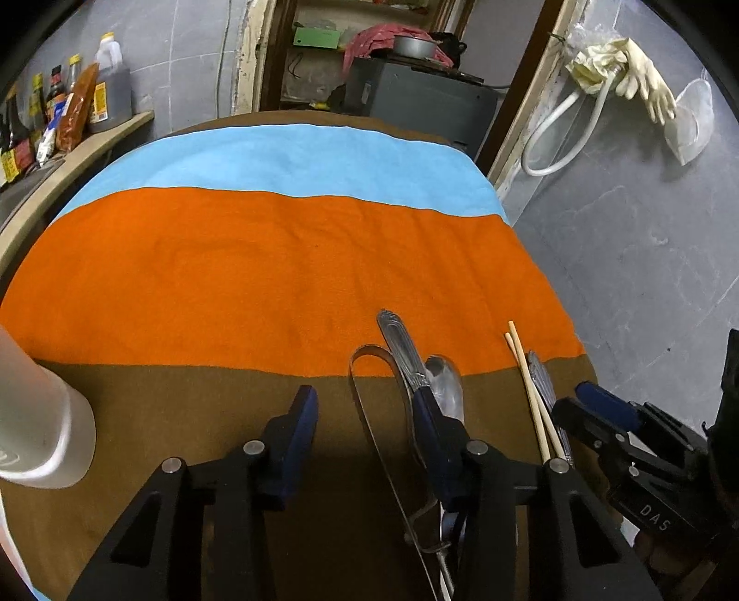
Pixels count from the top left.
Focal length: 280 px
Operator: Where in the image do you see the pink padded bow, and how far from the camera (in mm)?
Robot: no pink padded bow in view
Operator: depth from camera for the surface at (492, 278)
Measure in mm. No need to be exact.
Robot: 208
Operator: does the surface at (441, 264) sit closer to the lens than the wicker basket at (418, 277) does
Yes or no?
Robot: not in view
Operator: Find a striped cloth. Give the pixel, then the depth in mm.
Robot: (277, 278), 158 mm
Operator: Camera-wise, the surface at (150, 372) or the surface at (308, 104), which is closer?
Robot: surface at (150, 372)
